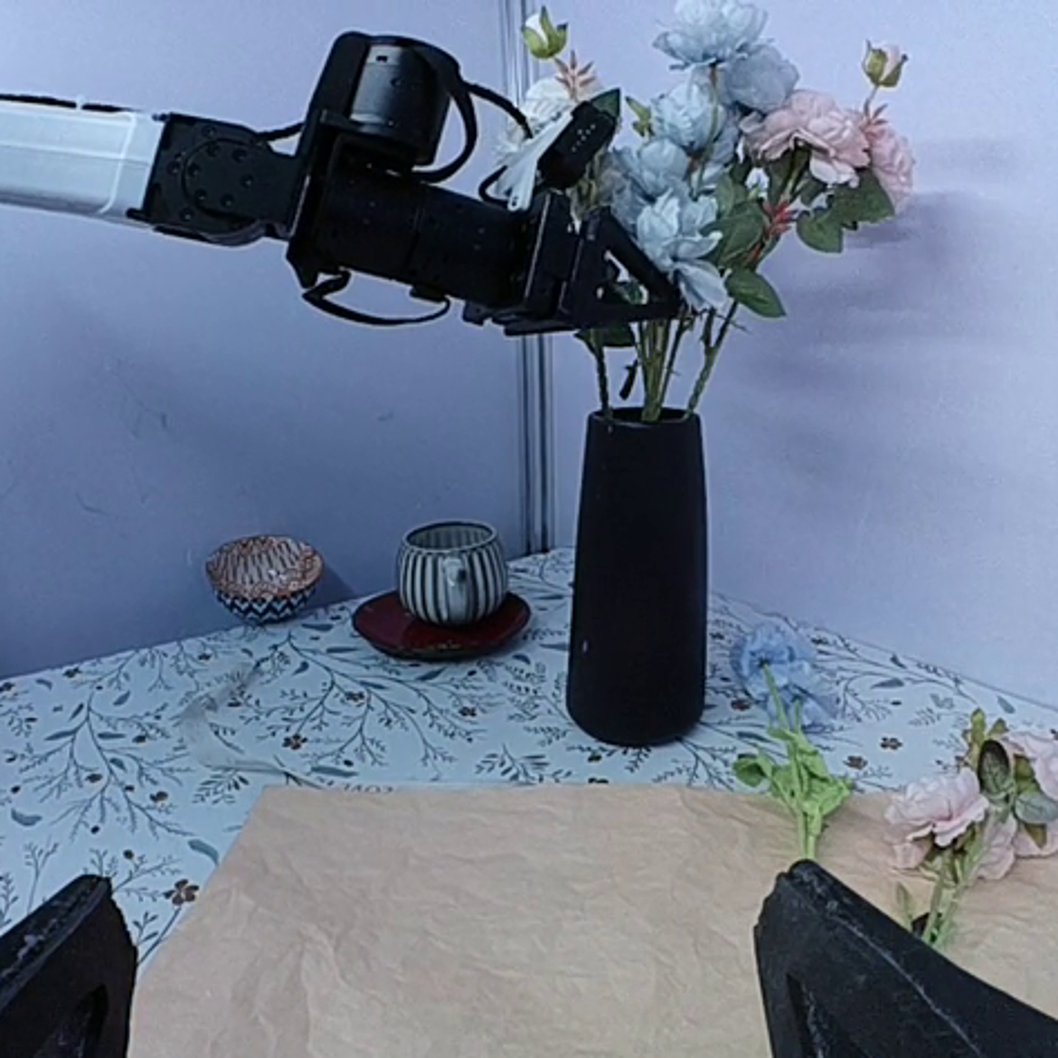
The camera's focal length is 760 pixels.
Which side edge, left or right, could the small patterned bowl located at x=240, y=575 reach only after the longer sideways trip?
right
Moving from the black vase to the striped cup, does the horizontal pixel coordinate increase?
no
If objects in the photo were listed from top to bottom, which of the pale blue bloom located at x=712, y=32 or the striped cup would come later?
the striped cup
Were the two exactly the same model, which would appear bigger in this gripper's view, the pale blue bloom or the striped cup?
the pale blue bloom
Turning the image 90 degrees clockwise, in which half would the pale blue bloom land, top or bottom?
bottom
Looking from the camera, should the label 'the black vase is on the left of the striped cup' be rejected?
yes
